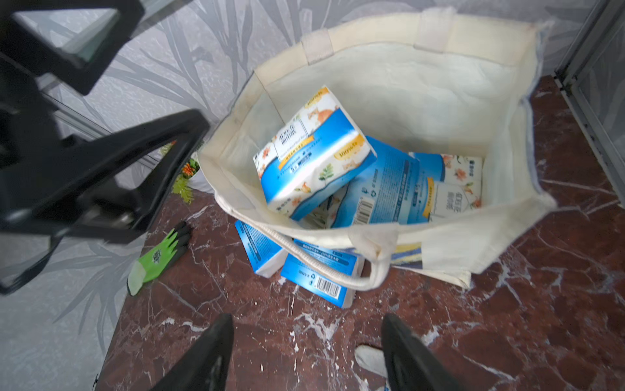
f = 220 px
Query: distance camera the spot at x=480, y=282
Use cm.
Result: 35.4
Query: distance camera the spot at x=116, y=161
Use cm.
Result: 9.8
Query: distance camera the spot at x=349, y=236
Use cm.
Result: 16.8
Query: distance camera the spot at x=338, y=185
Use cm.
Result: 28.0
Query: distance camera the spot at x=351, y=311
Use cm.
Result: 41.3
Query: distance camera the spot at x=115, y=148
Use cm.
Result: 9.6
